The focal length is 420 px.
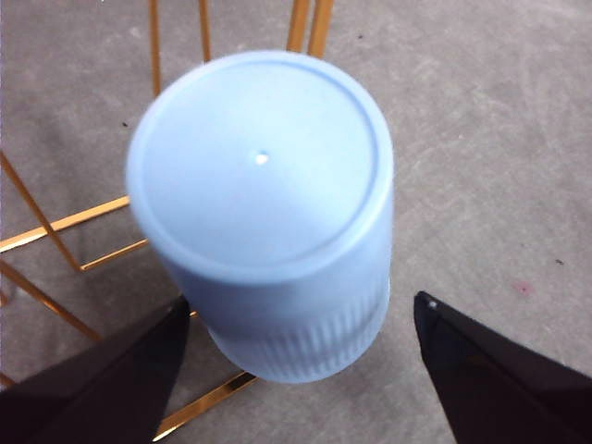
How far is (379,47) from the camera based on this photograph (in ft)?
1.248

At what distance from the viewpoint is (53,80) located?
29.9 centimetres

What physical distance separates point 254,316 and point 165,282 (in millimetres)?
148

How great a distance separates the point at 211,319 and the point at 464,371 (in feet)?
0.206

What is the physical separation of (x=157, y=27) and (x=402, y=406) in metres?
0.335

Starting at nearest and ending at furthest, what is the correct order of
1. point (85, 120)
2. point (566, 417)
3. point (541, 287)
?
point (566, 417)
point (541, 287)
point (85, 120)

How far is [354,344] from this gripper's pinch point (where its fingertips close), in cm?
2.1

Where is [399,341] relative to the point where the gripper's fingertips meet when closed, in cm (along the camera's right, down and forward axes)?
(5.2, 3.7, 9.3)

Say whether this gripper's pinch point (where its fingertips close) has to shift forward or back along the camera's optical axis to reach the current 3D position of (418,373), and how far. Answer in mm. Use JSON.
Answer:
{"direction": "forward", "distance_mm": 84}

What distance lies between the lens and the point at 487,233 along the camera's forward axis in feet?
0.905

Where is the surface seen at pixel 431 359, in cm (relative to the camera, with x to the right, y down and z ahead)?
(3.6, 3.9, 11.9)

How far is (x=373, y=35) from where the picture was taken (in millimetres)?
390

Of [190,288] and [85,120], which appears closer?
[190,288]

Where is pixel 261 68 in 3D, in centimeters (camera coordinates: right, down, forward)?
(-1.0, -3.6, 9.9)

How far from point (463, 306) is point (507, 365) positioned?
0.546 feet

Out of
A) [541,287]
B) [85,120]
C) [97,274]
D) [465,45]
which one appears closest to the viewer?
[97,274]

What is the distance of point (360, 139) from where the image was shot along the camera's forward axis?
0.091 metres

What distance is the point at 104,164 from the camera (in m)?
0.264

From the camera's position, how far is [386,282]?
122 millimetres

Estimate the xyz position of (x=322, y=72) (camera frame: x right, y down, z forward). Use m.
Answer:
(0.005, -0.035, 0.098)

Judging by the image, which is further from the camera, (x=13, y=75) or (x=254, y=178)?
(x=13, y=75)

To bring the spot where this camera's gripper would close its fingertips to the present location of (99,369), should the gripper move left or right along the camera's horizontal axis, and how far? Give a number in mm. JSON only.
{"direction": "left", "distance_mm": 41}

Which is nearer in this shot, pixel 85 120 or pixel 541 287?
pixel 541 287

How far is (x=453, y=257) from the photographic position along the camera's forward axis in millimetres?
262

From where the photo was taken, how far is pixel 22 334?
20.3cm

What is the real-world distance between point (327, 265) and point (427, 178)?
235mm
